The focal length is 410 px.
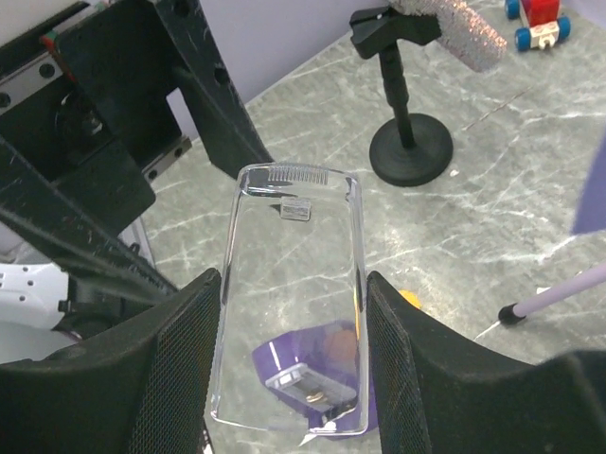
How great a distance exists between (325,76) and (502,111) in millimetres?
282

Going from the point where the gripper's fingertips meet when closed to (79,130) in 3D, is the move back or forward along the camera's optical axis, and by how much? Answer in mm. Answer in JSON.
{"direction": "forward", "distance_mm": 30}

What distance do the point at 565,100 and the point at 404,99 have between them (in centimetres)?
22.5

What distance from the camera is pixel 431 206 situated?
1.694ft

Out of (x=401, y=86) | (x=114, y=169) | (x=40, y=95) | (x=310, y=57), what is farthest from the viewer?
(x=310, y=57)

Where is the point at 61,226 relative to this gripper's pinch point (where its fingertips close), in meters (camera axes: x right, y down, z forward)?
(-0.090, -0.018, 0.010)

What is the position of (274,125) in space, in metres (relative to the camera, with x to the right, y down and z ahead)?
(-0.047, -0.165, 0.668)

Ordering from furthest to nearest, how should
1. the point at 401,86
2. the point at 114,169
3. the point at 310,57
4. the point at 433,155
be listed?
the point at 310,57
the point at 433,155
the point at 401,86
the point at 114,169

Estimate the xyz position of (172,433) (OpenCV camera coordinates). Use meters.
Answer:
(-0.029, 0.047, 0.093)

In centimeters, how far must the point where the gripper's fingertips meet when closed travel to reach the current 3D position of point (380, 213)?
40.5

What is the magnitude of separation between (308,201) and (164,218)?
586 millimetres

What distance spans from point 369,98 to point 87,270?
52.8 centimetres

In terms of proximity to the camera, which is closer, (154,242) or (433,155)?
(433,155)

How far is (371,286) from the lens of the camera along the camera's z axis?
12.6 centimetres

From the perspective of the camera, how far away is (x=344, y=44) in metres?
0.684

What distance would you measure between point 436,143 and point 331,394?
1.503ft

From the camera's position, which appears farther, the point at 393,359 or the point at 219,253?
the point at 219,253

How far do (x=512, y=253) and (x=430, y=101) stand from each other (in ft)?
0.810

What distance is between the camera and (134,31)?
17.3 centimetres

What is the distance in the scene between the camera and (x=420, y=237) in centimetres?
50.5

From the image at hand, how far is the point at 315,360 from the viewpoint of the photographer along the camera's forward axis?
0.141 metres

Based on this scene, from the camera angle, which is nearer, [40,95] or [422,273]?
[40,95]

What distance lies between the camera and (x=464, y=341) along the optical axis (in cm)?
8.2

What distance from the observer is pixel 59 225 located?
159 mm

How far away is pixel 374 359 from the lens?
121 millimetres

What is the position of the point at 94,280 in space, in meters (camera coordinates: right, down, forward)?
(-0.092, 0.024, 0.182)

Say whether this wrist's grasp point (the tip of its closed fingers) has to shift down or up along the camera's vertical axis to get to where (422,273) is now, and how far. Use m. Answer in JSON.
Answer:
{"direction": "down", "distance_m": 0.038}
